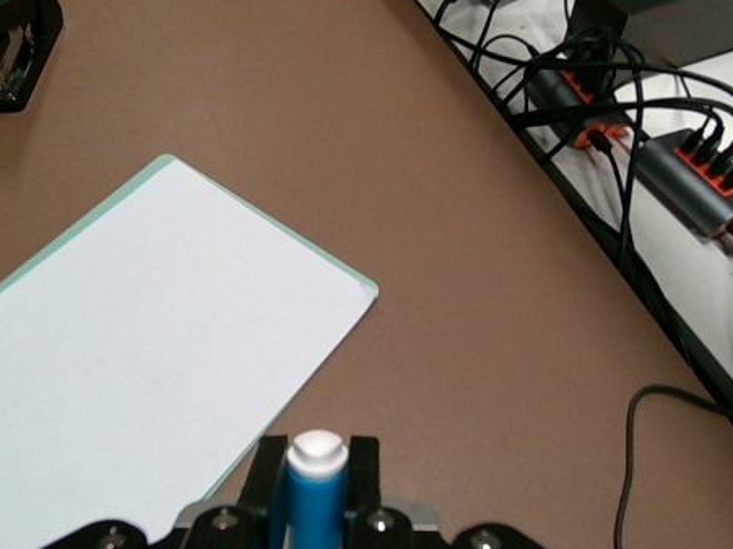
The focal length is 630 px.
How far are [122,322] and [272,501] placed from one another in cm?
33.5

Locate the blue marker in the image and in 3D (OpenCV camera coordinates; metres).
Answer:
(317, 538), at (-0.012, 0.062, 0.150)

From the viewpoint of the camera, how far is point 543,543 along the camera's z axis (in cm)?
36.9

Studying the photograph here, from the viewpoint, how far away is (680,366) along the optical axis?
0.433 meters

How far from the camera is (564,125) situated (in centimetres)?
54.3

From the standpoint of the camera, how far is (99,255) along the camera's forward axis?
46.2 cm

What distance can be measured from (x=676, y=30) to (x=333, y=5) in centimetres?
33.3

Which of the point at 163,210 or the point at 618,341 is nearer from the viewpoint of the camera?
the point at 618,341

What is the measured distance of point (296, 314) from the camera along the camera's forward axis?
442 mm

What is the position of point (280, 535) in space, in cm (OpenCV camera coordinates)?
(-2.0, 6.0, 14.7)

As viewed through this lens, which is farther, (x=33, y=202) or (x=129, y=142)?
(x=129, y=142)

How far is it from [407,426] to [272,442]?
0.259m

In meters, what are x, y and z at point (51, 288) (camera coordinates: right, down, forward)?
(-0.225, 0.010, 0.445)

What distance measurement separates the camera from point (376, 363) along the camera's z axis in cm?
42.7

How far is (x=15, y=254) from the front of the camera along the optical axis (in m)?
0.461

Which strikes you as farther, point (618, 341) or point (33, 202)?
point (33, 202)

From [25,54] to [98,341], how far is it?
0.307m

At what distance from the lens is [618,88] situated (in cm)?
50.5
